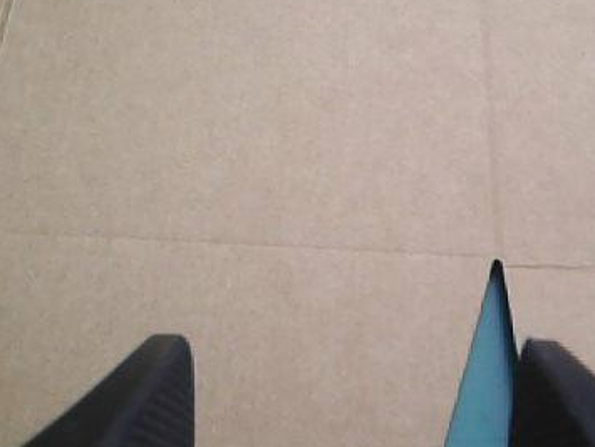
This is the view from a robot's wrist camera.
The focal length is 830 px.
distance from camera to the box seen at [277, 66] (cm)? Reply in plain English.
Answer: It's 31.8 centimetres away.
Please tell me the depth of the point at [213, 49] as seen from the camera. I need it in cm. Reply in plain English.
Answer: I'd estimate 32.3 centimetres.
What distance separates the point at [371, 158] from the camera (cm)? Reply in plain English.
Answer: That's 30.0 centimetres.
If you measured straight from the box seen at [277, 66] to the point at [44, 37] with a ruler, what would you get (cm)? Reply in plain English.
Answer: Straight line: 9.2 centimetres.
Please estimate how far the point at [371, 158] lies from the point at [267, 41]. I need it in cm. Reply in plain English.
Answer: Approximately 6.6 centimetres.
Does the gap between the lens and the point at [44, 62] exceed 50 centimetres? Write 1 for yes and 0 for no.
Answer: 0
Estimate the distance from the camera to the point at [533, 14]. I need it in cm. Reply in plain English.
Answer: It's roughly 32.8 centimetres from the lens.
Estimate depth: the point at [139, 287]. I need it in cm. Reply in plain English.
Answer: About 28.2 centimetres from the camera.
